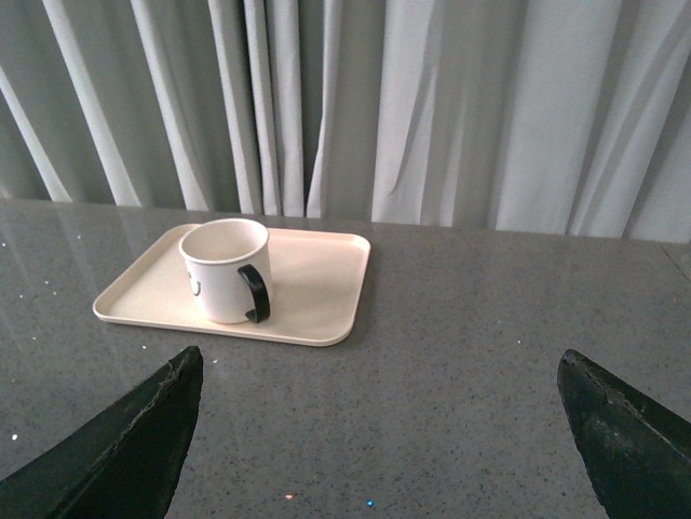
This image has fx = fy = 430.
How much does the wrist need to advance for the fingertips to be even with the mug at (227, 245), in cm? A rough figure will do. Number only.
38

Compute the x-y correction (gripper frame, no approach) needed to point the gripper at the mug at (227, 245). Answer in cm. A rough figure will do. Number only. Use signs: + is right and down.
[-15, 17]

